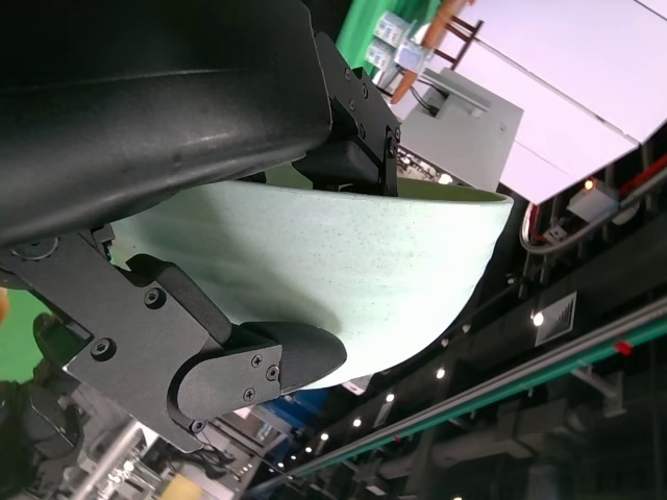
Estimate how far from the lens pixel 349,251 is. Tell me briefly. The camera is separated from pixel 349,251 by 0.4 feet.
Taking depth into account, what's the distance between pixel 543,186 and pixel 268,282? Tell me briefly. The Euclidean distance from pixel 543,186 to pixel 268,282 measures 7.7 feet.
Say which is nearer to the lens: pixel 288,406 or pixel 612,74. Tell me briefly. Pixel 288,406 and pixel 612,74 differ in depth, and the closer of them is pixel 612,74.
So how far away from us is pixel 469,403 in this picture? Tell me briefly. Along the camera's viewing axis, pixel 469,403 is 13.8 feet out.
